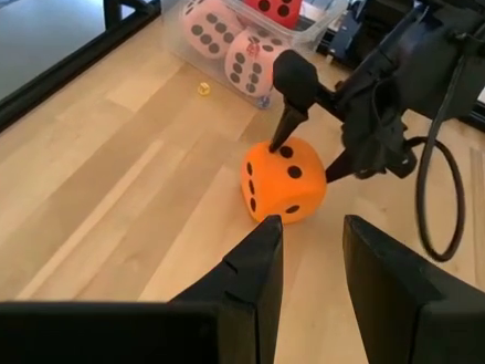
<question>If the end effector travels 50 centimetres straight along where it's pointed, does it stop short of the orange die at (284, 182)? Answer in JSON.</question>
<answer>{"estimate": false}</answer>
